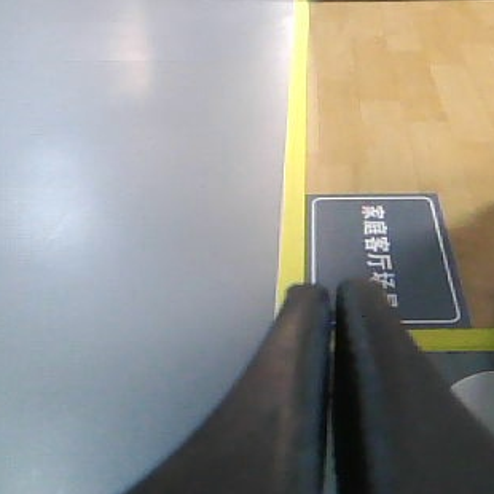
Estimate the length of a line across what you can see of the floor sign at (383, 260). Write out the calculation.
True span ≈ 29.0 cm
Opposite edges: (308, 260), (453, 260)
Span in pixels = 453 − 308 = 145 px
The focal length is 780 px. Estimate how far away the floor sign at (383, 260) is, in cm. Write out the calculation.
Depth = focal length × true span / span in pixels = 780 × 29.0 / 145 = 156.0 cm
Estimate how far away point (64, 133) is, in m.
2.06
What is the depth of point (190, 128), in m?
2.06
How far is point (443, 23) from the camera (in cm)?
271.2
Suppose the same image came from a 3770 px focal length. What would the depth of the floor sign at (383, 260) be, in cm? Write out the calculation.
Depth = focal length × true span / span in pixels = 3770 × 29.0 / 145 = 754.0 cm
